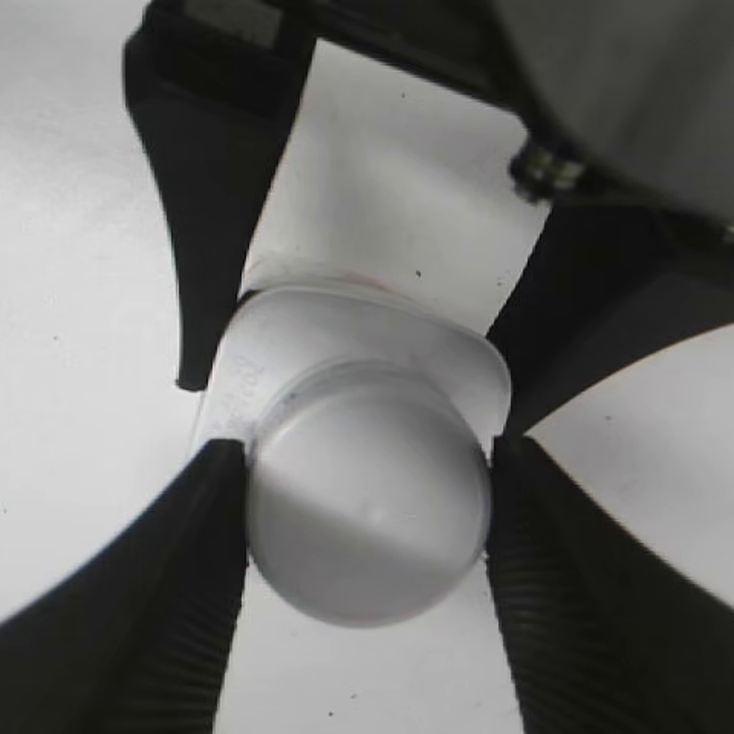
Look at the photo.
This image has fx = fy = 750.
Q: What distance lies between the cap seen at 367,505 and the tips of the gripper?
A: approx. 4 millimetres
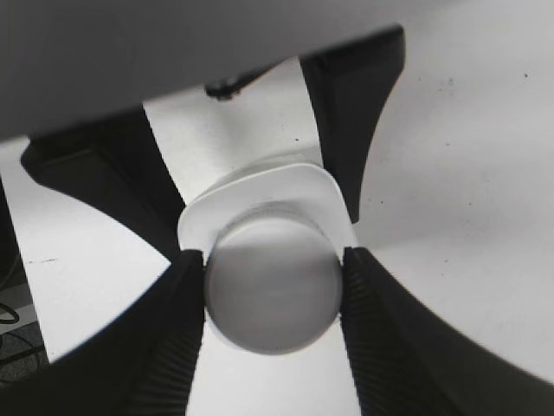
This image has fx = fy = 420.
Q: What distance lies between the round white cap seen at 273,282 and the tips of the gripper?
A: approx. 3 millimetres
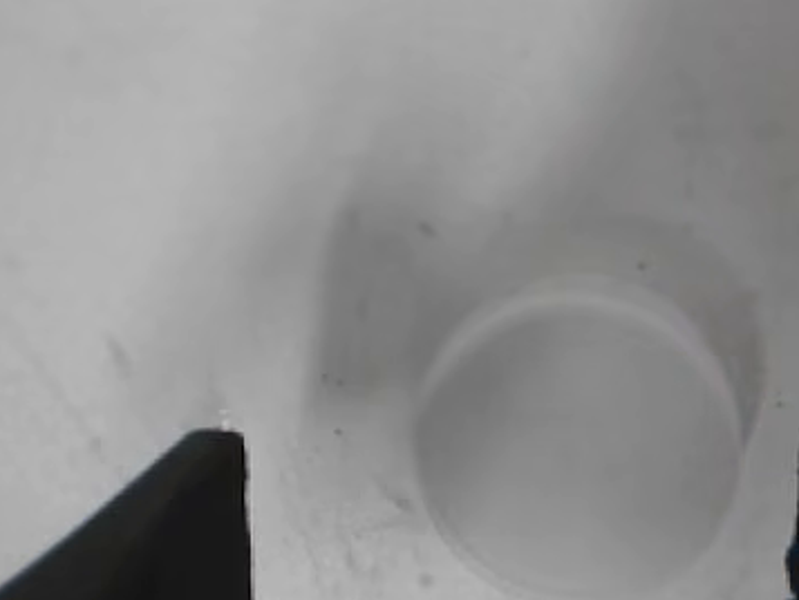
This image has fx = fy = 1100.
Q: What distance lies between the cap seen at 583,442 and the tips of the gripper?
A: approx. 17 millimetres
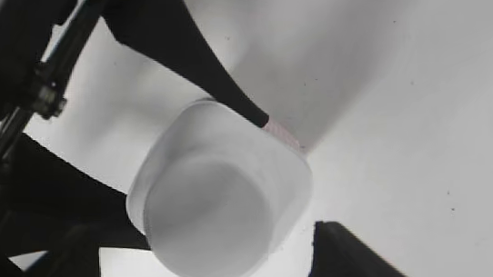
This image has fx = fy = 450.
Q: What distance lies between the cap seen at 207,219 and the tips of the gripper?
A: approx. 16 millimetres
